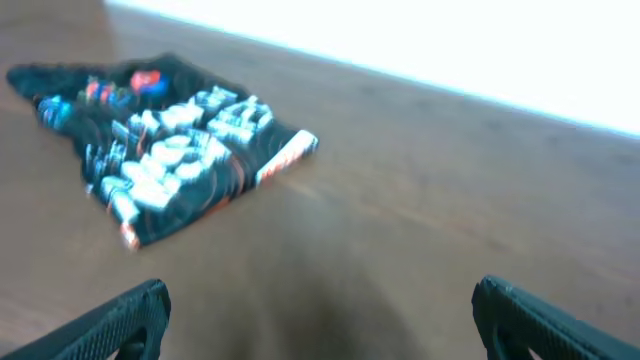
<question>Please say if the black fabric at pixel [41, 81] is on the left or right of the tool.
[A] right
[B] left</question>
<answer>[B] left</answer>
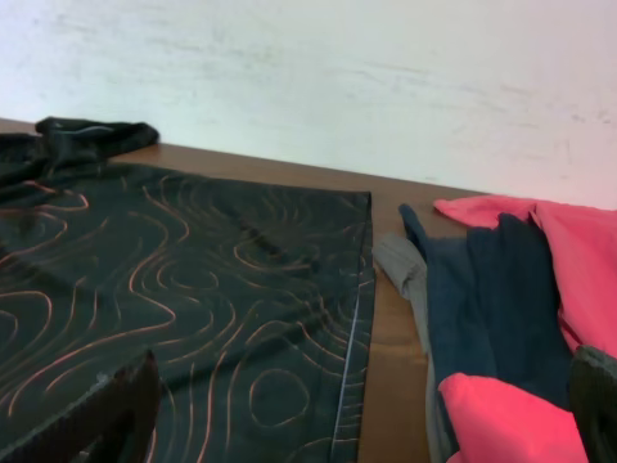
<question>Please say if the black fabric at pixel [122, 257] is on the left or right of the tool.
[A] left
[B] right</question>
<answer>[A] left</answer>
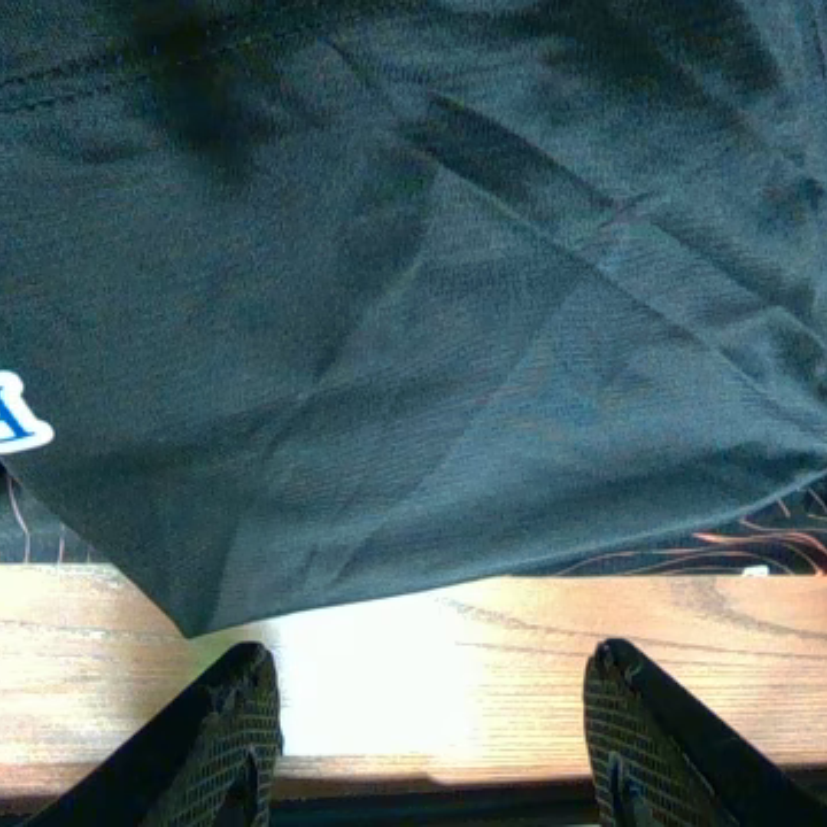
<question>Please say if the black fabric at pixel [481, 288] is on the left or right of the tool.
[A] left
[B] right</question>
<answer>[B] right</answer>
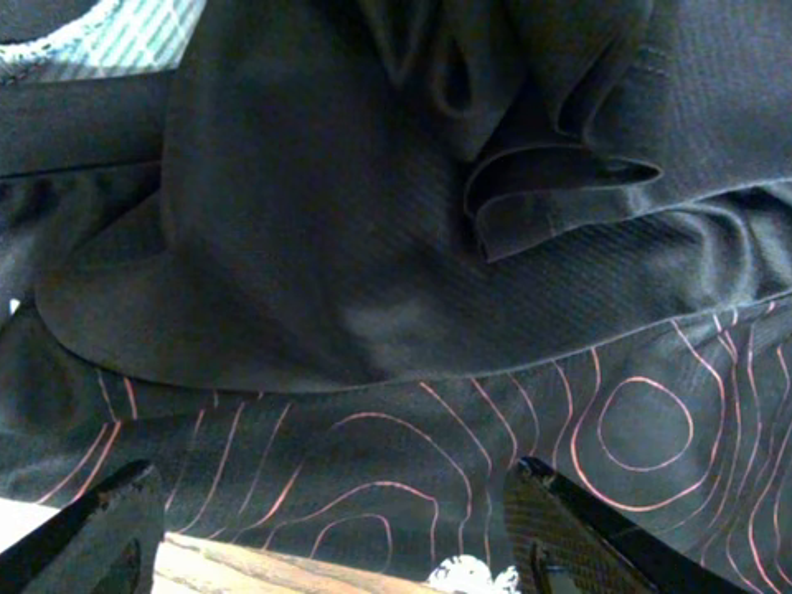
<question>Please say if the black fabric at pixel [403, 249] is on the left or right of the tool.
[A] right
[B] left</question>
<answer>[A] right</answer>
